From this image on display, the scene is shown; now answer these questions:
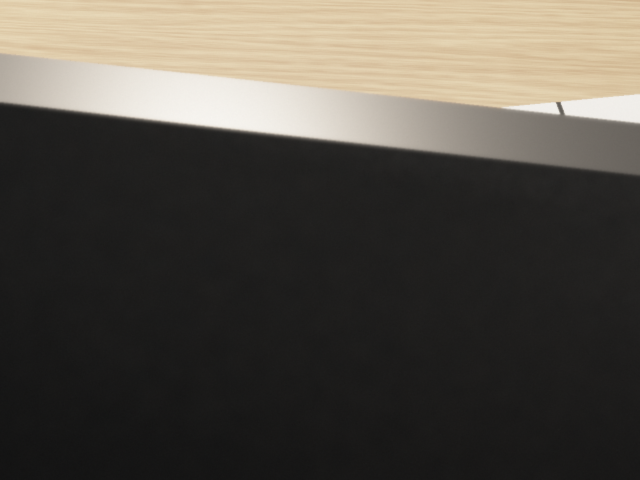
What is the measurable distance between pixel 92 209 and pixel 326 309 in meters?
0.036

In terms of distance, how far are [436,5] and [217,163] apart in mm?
288

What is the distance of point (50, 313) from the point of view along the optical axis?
0.171m

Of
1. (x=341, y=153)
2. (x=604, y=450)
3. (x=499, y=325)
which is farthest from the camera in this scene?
(x=604, y=450)

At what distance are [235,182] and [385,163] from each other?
2.0 centimetres

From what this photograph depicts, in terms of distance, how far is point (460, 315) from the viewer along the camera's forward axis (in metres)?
0.152

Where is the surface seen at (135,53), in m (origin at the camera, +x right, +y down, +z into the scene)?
(-0.067, -0.068, 0.393)

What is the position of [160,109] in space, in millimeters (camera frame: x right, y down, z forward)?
(-20, -16, 133)

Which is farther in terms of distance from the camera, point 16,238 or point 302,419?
point 302,419

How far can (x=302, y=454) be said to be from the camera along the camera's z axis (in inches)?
7.61

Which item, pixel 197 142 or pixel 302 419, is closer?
pixel 197 142

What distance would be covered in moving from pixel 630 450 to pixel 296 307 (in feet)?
0.197

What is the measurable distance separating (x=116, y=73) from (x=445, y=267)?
5.0 cm

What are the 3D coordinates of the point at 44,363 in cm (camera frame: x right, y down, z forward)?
(-4.7, 2.1, 18.4)

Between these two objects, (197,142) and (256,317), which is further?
(256,317)

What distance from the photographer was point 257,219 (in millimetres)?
143

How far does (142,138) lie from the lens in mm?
135

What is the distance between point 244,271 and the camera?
0.502 feet

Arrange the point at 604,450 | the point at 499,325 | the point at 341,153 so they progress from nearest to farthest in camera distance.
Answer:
the point at 341,153 → the point at 499,325 → the point at 604,450

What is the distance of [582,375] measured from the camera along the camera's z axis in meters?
0.159

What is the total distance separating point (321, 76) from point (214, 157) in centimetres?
25.4

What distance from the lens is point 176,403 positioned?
0.187 metres

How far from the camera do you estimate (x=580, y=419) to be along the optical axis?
16.8 cm
